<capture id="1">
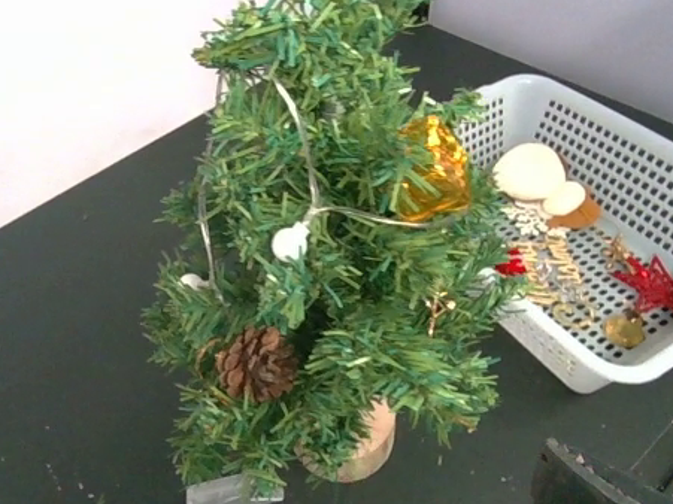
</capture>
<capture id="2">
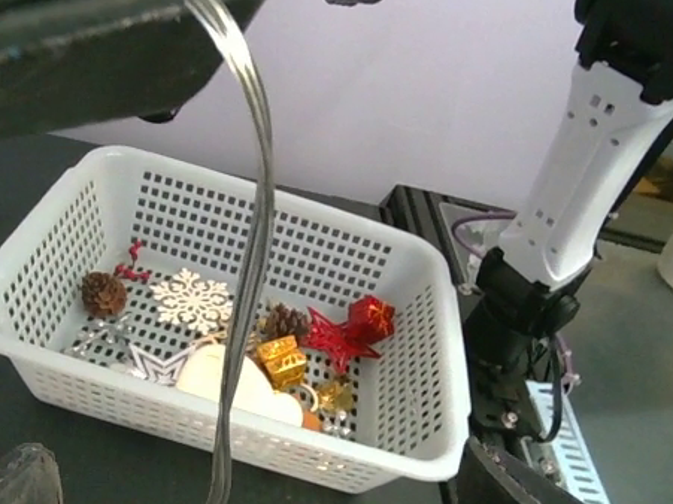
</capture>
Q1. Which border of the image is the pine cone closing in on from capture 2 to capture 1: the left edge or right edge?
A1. right edge

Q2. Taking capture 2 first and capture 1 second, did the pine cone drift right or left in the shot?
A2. right

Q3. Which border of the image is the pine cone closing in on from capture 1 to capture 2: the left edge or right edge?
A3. left edge

